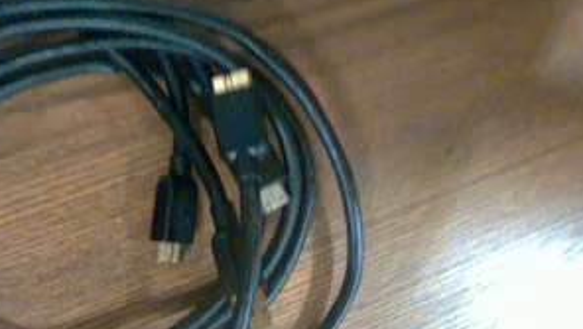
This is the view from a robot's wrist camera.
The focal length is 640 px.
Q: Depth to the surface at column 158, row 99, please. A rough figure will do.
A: ~0.21 m.
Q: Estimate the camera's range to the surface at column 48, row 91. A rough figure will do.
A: ~0.21 m.
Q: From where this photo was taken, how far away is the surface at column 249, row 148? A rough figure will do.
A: ~0.21 m.
